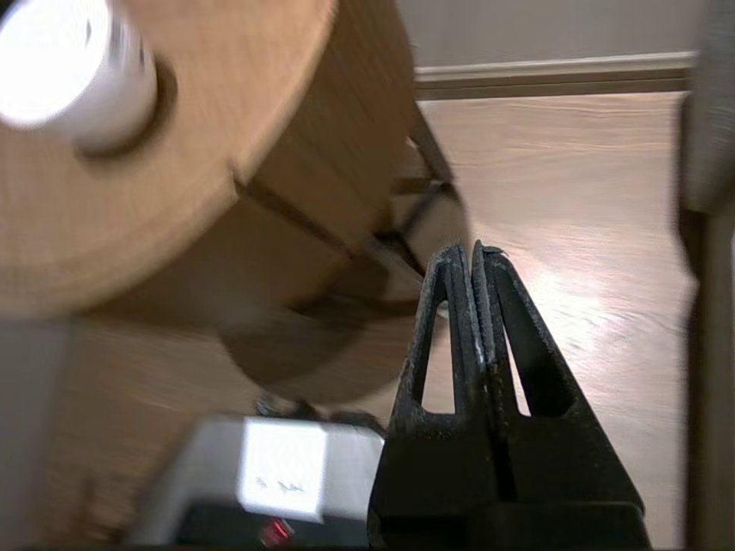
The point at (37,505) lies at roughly 102 centimetres from the camera.
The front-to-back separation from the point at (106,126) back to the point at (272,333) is 61 centimetres.
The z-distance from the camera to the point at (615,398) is 66 centimetres.
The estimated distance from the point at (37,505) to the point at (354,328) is 73 centimetres.
